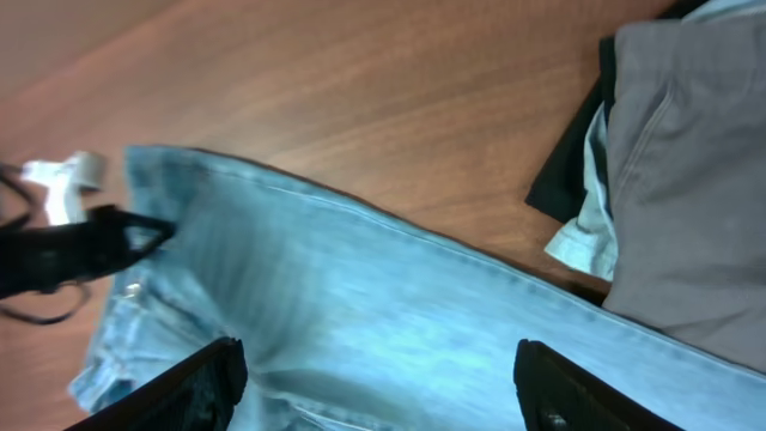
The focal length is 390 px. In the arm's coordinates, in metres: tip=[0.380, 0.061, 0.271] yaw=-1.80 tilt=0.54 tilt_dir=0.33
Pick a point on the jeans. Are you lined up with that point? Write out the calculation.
Jeans: at (378, 317)
Spot straight below the gripper: (472, 259)
Error right in the image ~ -0.092 m
Error up in the image ~ -0.063 m
Image right, in the arm's axes = (cos(yaw), sin(yaw)) = (cos(-1.80), sin(-1.80)) = (-0.227, -0.974)
Image up, in the arm's axes = (-sin(yaw), cos(yaw)) = (0.974, -0.227)
Move = error right * image right + error up * image up = -0.092 * (-0.227, -0.974) + (-0.063) * (0.974, -0.227) = (-0.040, 0.104) m
Target = tip + move = (0.380, 0.061) + (-0.040, 0.104) = (0.340, 0.165) m
Distance to move = sqrt((-0.040)**2 + 0.104**2) = 0.111 m
Lined up (within 0.02 m)? 0.111 >= 0.02, so no
